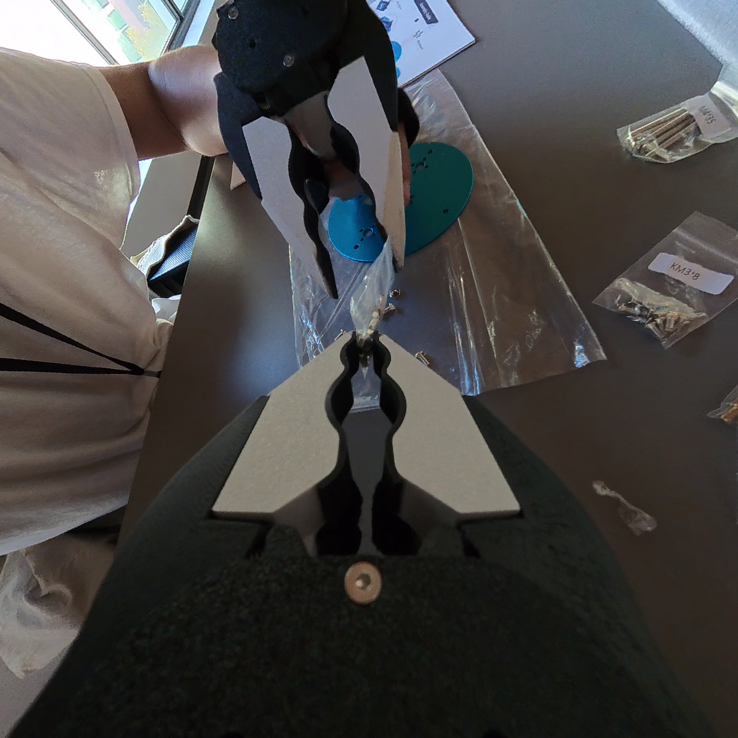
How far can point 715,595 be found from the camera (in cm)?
10.9

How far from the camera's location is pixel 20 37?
5.208 feet

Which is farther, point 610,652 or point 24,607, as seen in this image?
point 24,607

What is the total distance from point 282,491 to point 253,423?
0.025m

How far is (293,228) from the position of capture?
0.164 metres

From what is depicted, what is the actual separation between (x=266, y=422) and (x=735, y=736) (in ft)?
0.571

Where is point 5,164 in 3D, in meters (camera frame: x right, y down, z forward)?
(-0.339, -0.191, 0.287)

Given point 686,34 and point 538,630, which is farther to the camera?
point 686,34

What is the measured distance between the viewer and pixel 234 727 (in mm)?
37

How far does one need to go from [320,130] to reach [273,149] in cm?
3.9

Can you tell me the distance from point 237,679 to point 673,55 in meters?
0.353

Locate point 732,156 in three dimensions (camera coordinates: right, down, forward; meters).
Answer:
(0.187, -0.110, 0.159)

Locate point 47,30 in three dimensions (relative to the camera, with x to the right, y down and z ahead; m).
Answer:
(-1.787, -1.882, 1.712)

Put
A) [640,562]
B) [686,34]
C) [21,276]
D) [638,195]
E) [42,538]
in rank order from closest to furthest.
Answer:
[640,562], [638,195], [686,34], [21,276], [42,538]

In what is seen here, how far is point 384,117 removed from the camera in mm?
151

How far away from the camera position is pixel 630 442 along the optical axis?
0.438ft

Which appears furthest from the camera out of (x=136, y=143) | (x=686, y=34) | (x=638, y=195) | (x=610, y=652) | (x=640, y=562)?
(x=136, y=143)

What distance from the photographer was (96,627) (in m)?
0.048

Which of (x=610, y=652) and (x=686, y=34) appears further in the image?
(x=686, y=34)

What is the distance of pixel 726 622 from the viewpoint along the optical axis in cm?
10.5

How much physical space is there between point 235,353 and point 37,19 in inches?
114.16

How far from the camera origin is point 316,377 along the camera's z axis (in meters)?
0.103

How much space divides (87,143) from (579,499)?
1.718ft
